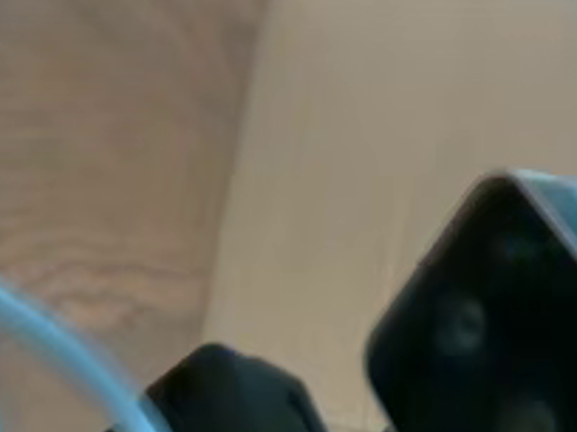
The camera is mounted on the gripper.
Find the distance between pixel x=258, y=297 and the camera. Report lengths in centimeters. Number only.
85.9
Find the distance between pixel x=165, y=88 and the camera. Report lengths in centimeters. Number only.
71.8
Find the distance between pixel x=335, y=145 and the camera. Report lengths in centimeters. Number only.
85.9
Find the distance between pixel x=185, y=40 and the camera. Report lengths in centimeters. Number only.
73.8
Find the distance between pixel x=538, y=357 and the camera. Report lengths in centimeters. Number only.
11.8
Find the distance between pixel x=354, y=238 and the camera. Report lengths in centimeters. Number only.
84.1
